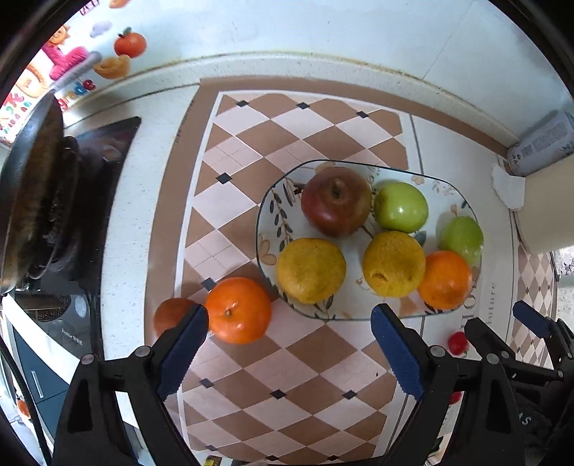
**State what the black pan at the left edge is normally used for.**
Cooking food

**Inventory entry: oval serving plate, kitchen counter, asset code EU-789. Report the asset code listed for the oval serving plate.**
The asset code for the oval serving plate is EU-789.

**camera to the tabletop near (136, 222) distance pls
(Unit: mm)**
231 mm

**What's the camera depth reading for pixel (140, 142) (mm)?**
248 mm

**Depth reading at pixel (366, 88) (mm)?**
261 mm

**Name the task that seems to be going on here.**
Sorting fruit onto a plate

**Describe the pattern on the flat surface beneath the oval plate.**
Brown and beige diamond checks

